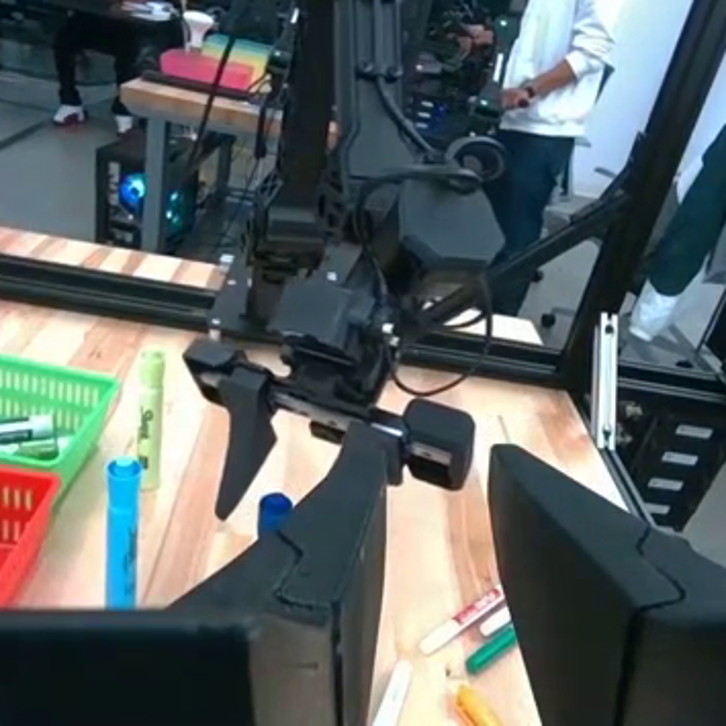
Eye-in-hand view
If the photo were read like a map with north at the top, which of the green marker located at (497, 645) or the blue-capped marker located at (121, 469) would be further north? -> The blue-capped marker.
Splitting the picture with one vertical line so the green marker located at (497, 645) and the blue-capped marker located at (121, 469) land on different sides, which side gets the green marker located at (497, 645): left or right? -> Right.
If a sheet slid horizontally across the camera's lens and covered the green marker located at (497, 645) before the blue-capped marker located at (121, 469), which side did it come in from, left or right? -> Right.
